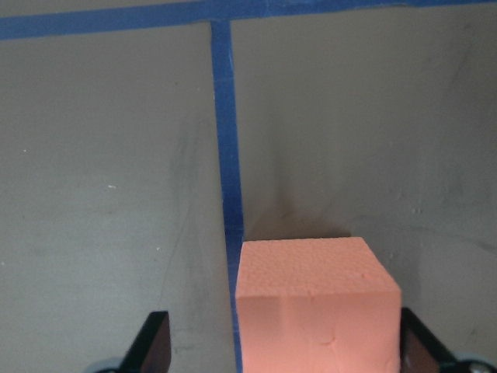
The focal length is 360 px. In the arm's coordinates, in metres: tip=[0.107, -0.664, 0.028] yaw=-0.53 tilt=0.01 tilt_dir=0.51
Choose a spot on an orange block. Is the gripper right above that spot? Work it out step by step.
Orange block: pixel (314, 304)
Where the gripper would land: (276, 317)
Gap right in the picture ≈ 0.012 m
Gap up in the picture ≈ 0.020 m
Picture right, in the arm's axes = (cos(yaw), sin(yaw)) = (cos(-0.53), sin(-0.53)) = (0.863, -0.506)
Picture up, in the arm's axes = (-sin(yaw), cos(yaw)) = (0.506, 0.863)
Move = gap right × picture right + gap up × picture up = 0.012 × (0.863, -0.506) + 0.020 × (0.506, 0.863) = (0.020, 0.011) m
New position = tip + move = (0.107, -0.664) + (0.020, 0.011) = (0.127, -0.653) m
Length of the move = √(0.020² + 0.011²) = 0.023 m
Lined up (within 0.02 m)? 0.023 ≥ 0.02, so no
